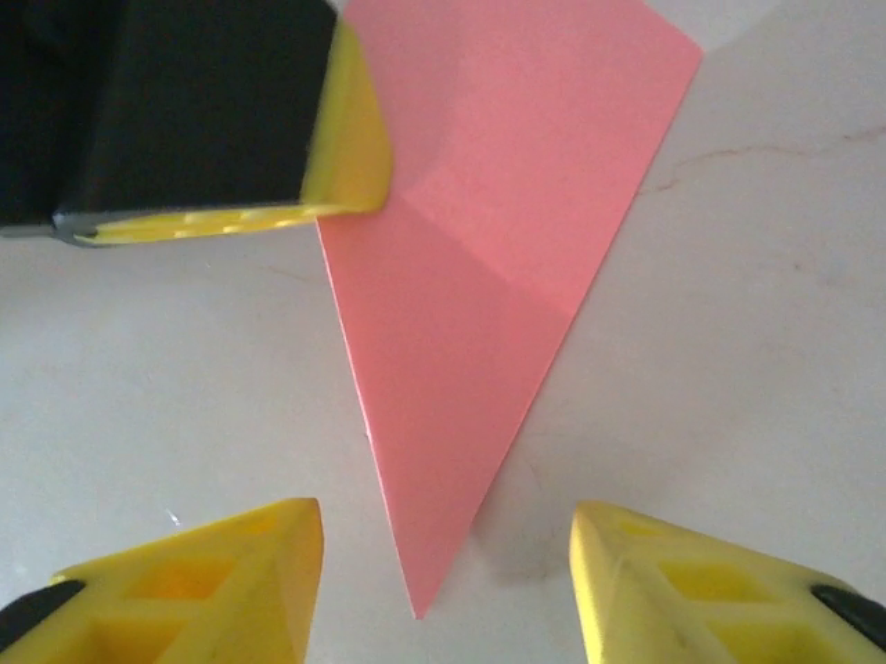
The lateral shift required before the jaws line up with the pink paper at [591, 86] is 1.8 inches right.
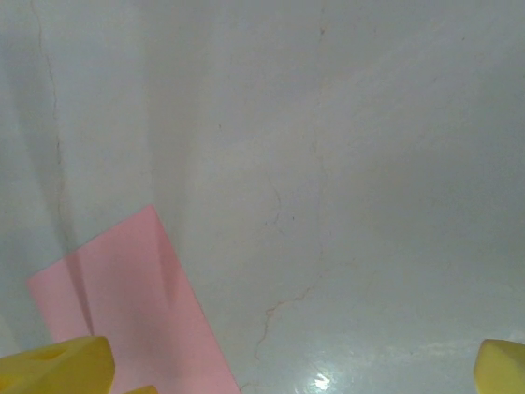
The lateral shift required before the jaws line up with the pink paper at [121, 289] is 4.2 inches left.
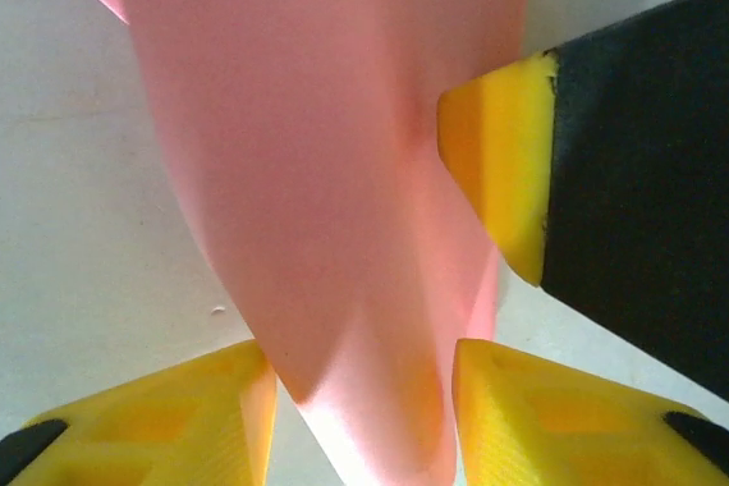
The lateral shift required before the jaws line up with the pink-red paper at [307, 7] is 0.4 inches left.
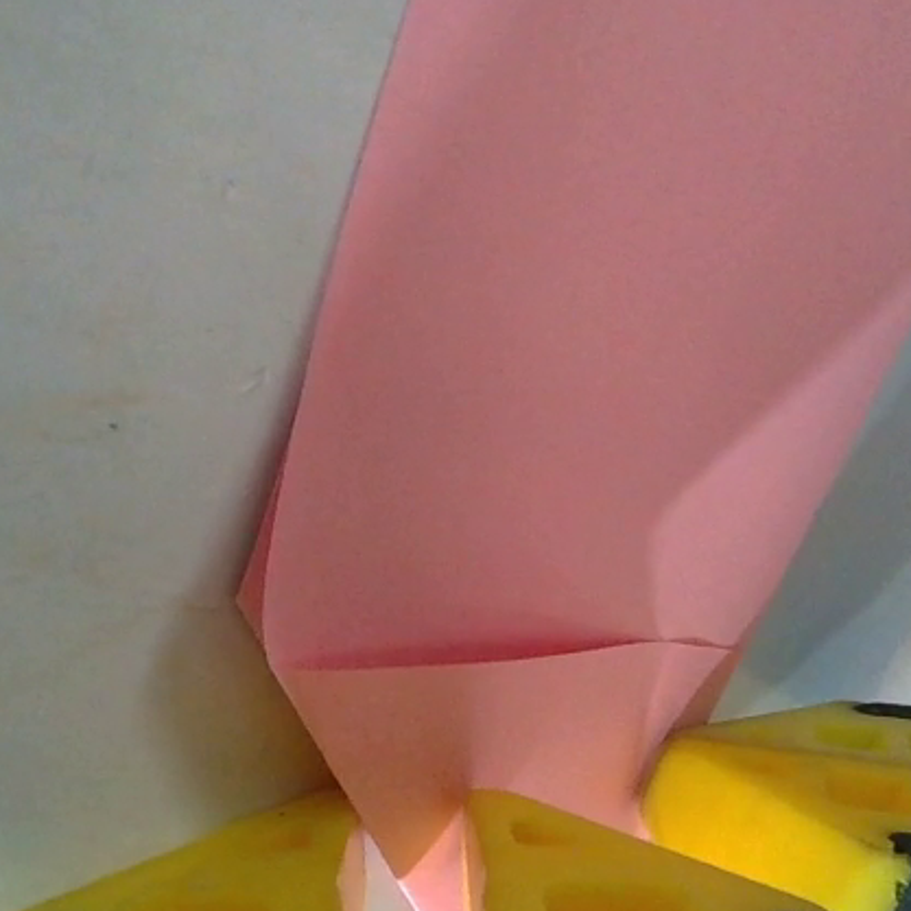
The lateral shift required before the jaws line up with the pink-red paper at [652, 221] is 0.9 inches right.
